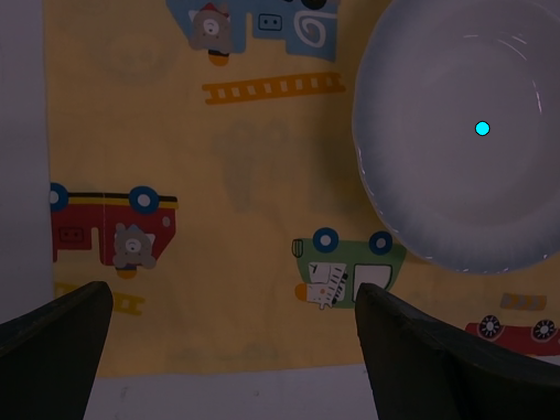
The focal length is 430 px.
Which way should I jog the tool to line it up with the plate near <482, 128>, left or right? right
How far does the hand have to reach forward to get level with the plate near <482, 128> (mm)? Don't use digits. one hundred sixty-eight millimetres
